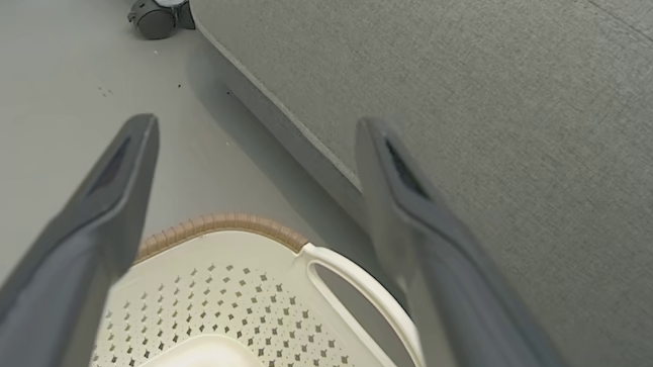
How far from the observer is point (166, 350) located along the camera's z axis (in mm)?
401

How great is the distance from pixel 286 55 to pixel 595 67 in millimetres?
231

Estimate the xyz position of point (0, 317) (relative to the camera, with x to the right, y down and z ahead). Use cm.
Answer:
(-4.2, 1.8, 6.1)

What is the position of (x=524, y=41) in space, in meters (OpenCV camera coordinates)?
(0.117, -0.085, 0.309)

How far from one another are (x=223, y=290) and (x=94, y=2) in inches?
19.32

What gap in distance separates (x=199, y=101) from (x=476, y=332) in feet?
1.880

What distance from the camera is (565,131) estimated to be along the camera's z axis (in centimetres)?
31.0

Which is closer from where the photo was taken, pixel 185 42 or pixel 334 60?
pixel 334 60

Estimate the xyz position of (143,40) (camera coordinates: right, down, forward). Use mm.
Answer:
(-247, -192, 633)

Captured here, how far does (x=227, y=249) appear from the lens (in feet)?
1.161

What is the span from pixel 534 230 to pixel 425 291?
288 millimetres

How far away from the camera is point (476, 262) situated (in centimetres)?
8.1

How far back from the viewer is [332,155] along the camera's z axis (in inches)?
17.73

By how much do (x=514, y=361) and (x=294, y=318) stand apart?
326 millimetres

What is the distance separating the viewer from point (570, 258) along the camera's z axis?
338 millimetres

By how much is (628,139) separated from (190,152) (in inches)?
16.05

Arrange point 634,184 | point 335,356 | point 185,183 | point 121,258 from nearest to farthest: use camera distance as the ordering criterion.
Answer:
point 121,258
point 634,184
point 335,356
point 185,183

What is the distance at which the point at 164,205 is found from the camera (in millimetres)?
500

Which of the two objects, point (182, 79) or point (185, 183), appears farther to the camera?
point (182, 79)

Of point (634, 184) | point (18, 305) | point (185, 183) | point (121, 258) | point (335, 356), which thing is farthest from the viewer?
point (185, 183)

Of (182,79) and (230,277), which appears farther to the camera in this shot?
(182,79)

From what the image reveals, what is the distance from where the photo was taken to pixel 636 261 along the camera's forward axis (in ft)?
1.034

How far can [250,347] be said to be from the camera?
0.430m
